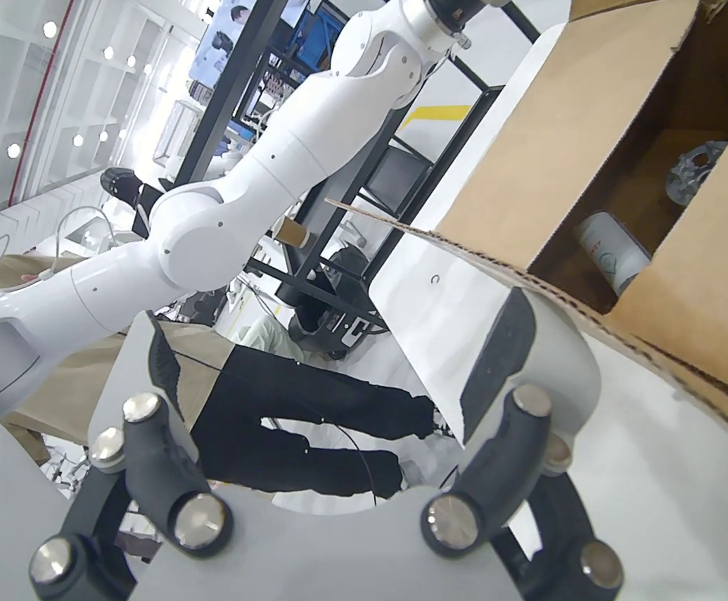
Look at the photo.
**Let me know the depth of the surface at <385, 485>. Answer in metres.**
Roughly 1.221 metres

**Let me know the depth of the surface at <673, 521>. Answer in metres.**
Roughly 0.261 metres

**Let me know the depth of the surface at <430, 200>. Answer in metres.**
Roughly 0.680 metres

